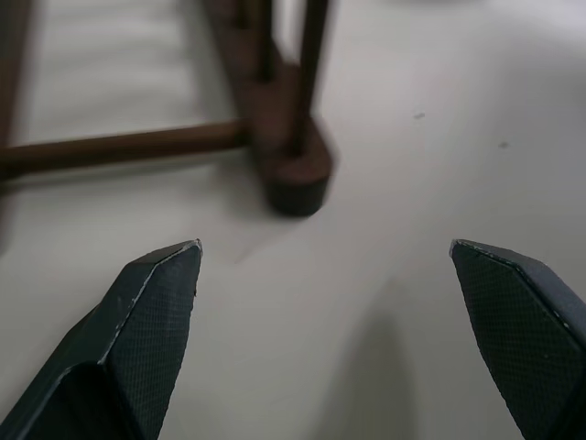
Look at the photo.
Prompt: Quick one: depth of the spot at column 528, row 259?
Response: Approximately 77 millimetres.

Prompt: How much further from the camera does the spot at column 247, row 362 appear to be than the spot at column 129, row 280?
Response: Approximately 29 millimetres.

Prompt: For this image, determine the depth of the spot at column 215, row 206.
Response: Approximately 130 millimetres.

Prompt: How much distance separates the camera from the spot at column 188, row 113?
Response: Approximately 158 millimetres.

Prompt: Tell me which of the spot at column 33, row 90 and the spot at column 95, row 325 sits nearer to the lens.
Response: The spot at column 95, row 325.

